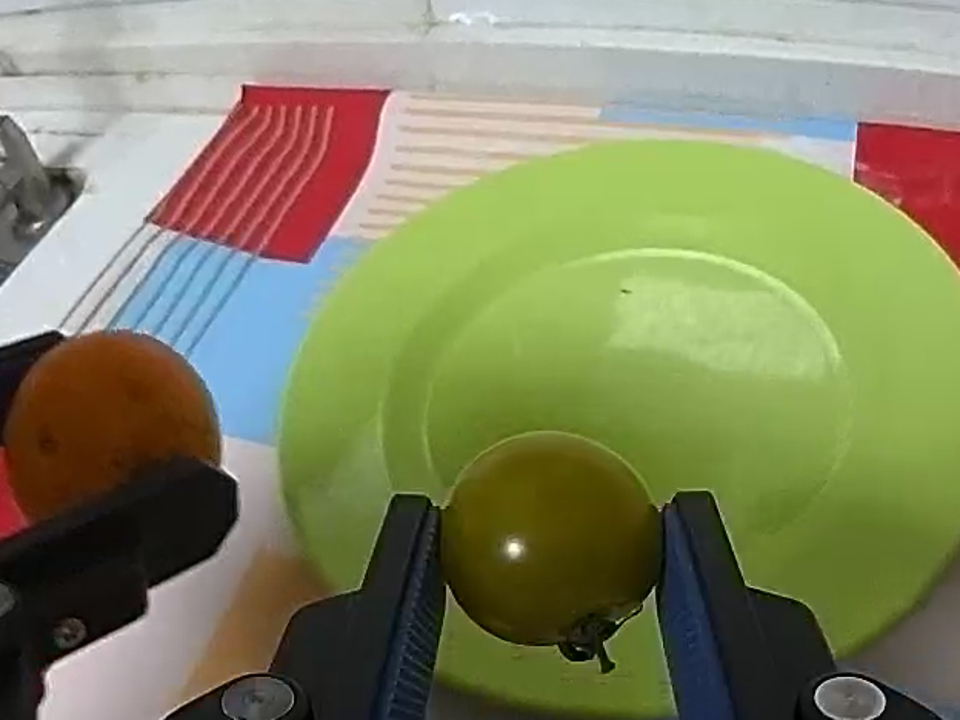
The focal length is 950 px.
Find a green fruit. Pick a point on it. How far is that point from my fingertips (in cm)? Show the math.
Where the fingertips would meet: at (557, 527), depth ≈ 12.9 cm
Green fruit: at (548, 530), depth ≈ 10.7 cm
Forward = object depth - fingertip depth = 10.7 - 12.9 = -2.2 cm
Right of the fingertips ≈ -0.1 cm
Down from the fingertips ≈ -0.6 cm
Distance = √(forward² + right² + down²) = √((-2.2)² + (-0.1)² + (-0.6)²) = 2.3 cm
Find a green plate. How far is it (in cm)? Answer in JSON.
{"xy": [728, 314], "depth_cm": 30.8}
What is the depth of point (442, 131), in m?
0.40
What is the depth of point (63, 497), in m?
0.14
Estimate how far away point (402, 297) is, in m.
0.32
